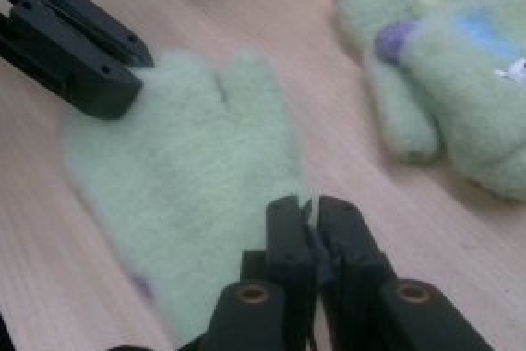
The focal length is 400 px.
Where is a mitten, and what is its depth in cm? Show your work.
Pixel: (185, 165)
Edge pixels: (107, 238), (290, 123)
Span in pixels = √((290 − 107)² + (238 − 123)²) = 216 px
Physical span ≈ 7.9 cm
Depth = focal length × physical span ÷ span in pixels = 400 × 7.9 ÷ 216 = 14.6 cm
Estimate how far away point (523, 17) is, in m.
0.14
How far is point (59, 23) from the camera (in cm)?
13.5
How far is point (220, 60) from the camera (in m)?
0.18
